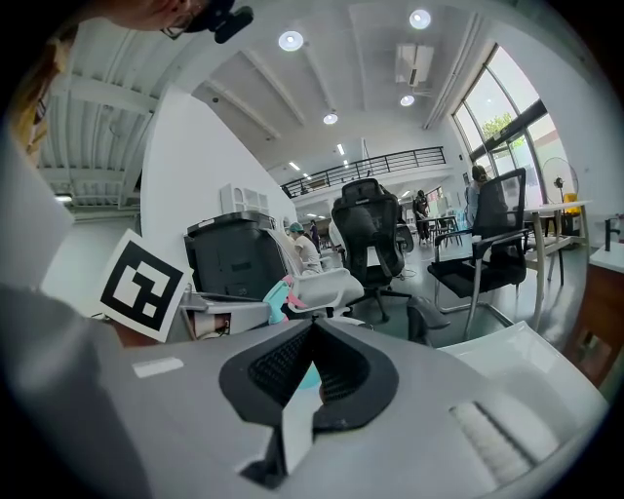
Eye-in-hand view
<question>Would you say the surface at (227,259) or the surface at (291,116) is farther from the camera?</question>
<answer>the surface at (291,116)</answer>
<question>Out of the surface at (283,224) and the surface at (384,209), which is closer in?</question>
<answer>the surface at (384,209)</answer>
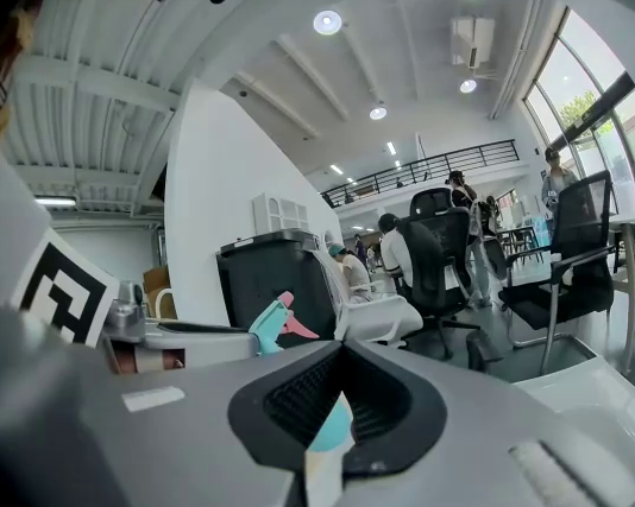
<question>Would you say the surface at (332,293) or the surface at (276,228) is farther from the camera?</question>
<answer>the surface at (276,228)</answer>
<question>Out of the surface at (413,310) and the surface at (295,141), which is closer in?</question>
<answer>the surface at (413,310)</answer>
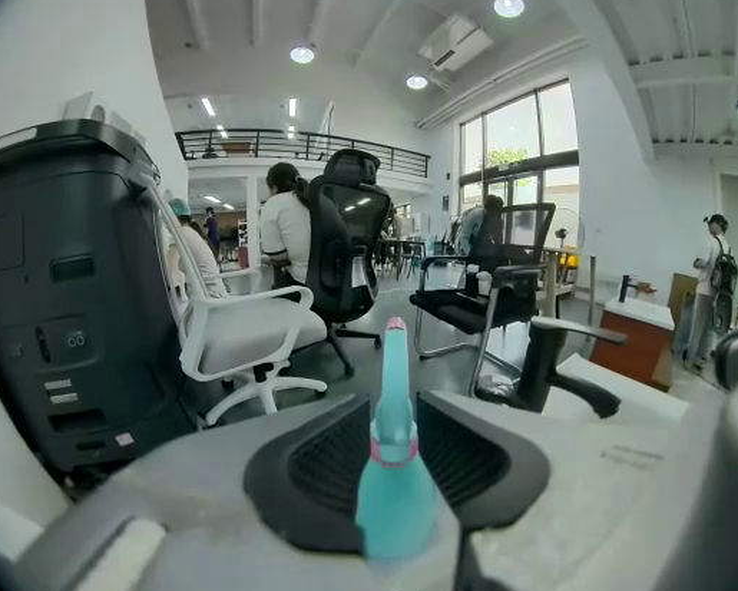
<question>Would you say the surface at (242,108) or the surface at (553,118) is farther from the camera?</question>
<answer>the surface at (242,108)</answer>
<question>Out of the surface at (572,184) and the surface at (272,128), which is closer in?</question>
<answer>the surface at (572,184)</answer>
